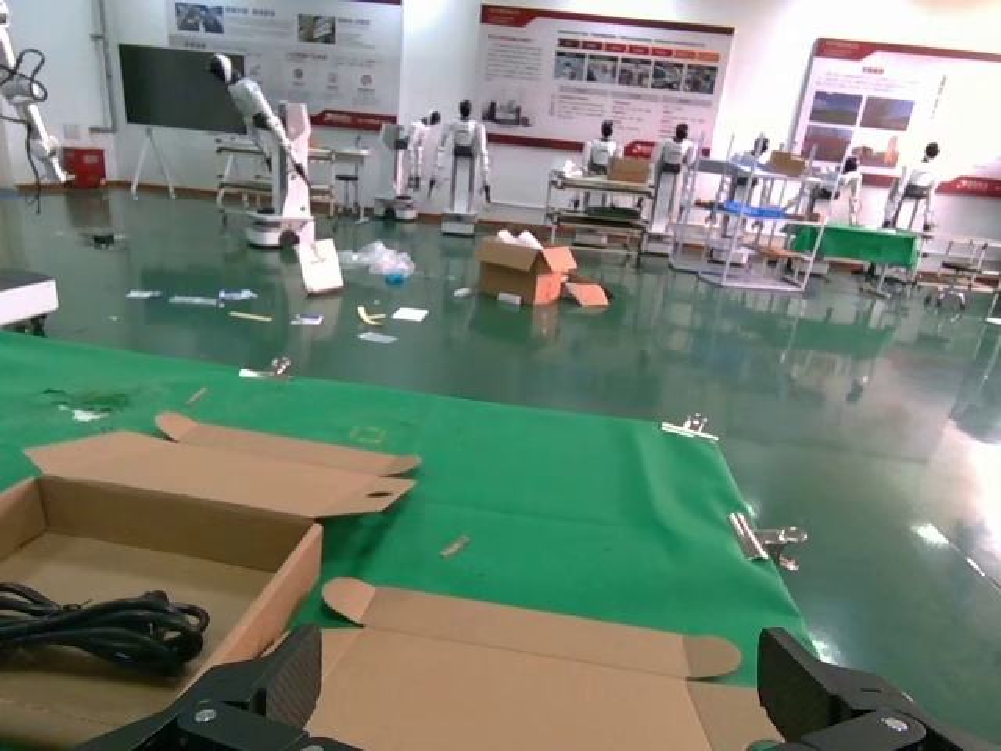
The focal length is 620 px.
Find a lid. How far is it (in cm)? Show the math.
Location: (130, 460)
Endpoints: (42, 446), (392, 503)
Apparent size = √((392 − 42)² + (503 − 446)²) = 355 px
Real size ≈ 32.2 cm
Distance from the camera = focal length × real size ÷ apparent size = 620 × 32.2 ÷ 355 = 56.2 cm
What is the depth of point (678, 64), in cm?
667.4
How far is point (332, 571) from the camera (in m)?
0.501
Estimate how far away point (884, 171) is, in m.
6.458
